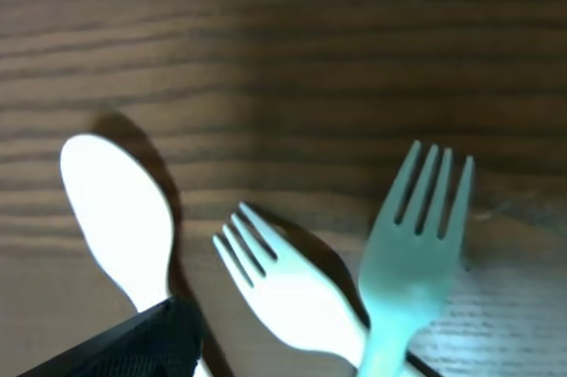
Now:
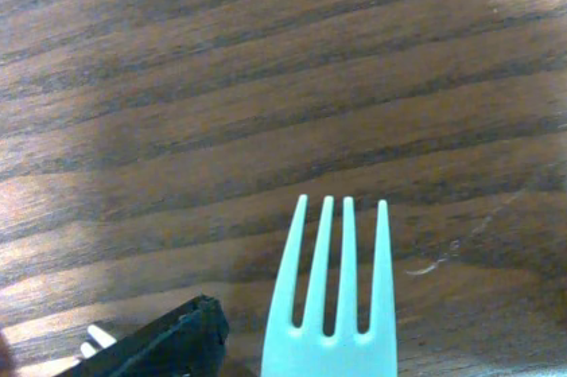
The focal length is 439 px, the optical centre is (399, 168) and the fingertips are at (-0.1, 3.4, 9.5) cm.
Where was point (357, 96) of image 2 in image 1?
[463, 85]
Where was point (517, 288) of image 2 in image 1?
[545, 245]
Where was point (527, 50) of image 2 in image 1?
out of view
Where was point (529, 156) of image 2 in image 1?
out of view
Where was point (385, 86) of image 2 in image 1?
[484, 83]
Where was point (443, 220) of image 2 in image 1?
[504, 185]
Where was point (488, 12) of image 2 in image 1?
out of view
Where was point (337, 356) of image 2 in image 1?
[420, 248]
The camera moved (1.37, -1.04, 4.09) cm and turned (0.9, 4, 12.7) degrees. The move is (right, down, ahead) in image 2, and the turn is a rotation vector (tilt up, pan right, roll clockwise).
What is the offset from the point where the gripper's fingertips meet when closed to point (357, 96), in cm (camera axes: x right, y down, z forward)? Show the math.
In image 1: (463, 85)
Lens distortion: small
Without the rotation = (463, 85) rotated by (-0.9, -4, -12.7) degrees = (413, 84)
Disparity in x = 413 − 357 = 56 px
Pixels from centre = 413 − 399 = 14 px
Depth = (focal length × move right − pixels from centre × move ahead) ÷ disparity = (439 × 1.37 − 14 × 4.09) ÷ 56 = (601.43 − 57.26) ÷ 56 = 544.17 ÷ 56 = 9.7 cm
Right of the camera = (x − centre x) × depth ÷ focal length = (357 − 399) × 9.7 ÷ 439 = -0.9 cm
Down from the camera = (y − centre y) × depth ÷ focal length = (96 − 168) × 9.7 ÷ 439 = -1.6 cm
From the fingertips = (right, down, depth) − fingertips = (-0.9, -1.6, 9.7) − (-0.1, 3.4, 9.5) = (-0.8, -5.0, 0.2) cm
Is that point where the fingertips would close? no
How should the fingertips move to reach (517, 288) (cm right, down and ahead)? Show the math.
In image 1: (545, 245)
Lens distortion: small
Without the rotation = (545, 245) rotated by (-0.9, -4, -12.7) degrees = (526, 220)
Disparity in y = 220 − 288 = -68 px
Pixels from centre = 220 − 168 = 52 px
Depth = (focal length × move down − pixels from centre × move ahead) ÷ disparity = (439 × (-1.04) − 52 × 4.09) ÷ (-68) = (-456.56 − 212.68) ÷ (-68) = -669.24 ÷ (-68) = 9.8 cm
Right of the camera = (x − centre x) × depth ÷ focal length = (517 − 399) × 9.8 ÷ 439 = 2.6 cm
Down from the camera = (y − centre y) × depth ÷ focal length = (288 − 168) × 9.8 ÷ 439 = 2.7 cm
From the fingertips = (right, down, depth) − fingertips = (2.6, 2.7, 9.8) − (-0.1, 3.4, 9.5) = (2.7, -0.7, 0.3) cm
Is that point where the fingertips would close? maybe
